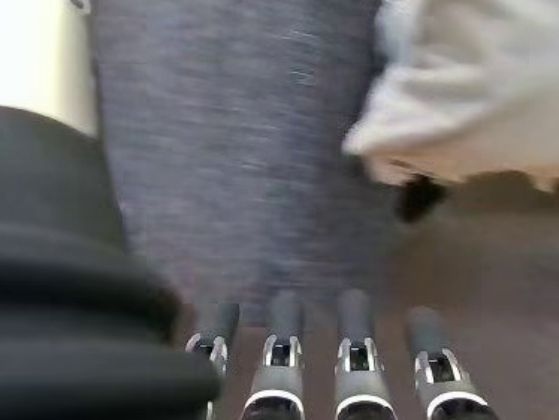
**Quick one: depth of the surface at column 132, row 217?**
About 43.5 centimetres.

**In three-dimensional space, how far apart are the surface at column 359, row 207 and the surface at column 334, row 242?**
About 3.4 centimetres.

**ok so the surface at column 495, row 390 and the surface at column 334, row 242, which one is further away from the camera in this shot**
The surface at column 495, row 390.

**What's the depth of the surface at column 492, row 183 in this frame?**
About 55.4 centimetres.

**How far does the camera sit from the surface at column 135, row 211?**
About 43.0 centimetres.

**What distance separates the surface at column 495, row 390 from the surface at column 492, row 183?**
About 24.7 centimetres.

